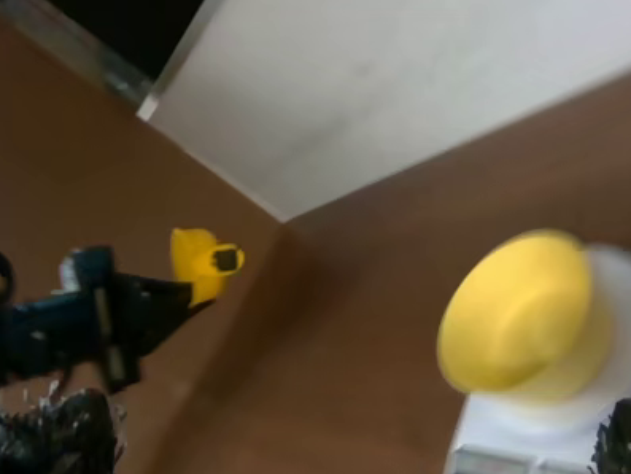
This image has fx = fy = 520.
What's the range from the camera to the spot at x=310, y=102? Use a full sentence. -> The distance from the camera to the spot at x=310, y=102 is 803 millimeters.
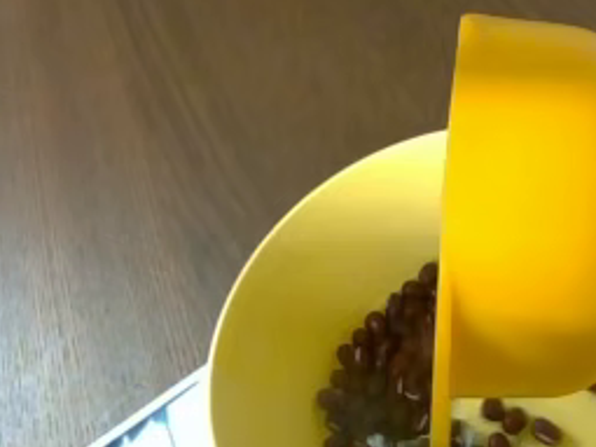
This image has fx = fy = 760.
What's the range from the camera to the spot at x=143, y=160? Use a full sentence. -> The distance from the camera to the spot at x=143, y=160 is 396 millimeters.
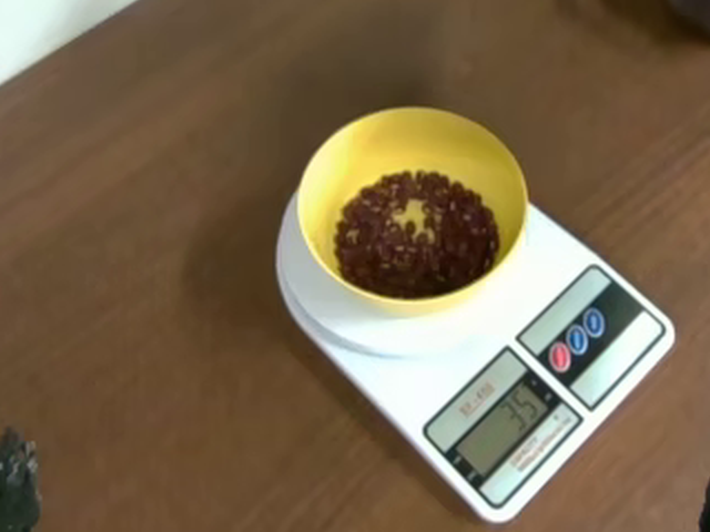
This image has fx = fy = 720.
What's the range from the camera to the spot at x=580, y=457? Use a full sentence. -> The distance from the camera to the spot at x=580, y=457 is 387 millimeters.
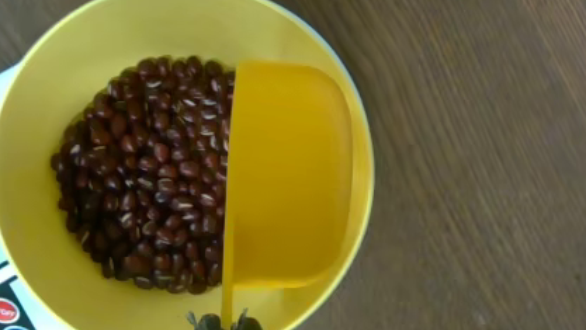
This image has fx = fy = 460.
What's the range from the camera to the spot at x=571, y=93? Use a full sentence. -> The distance from the camera to the spot at x=571, y=93 is 268 millimeters.
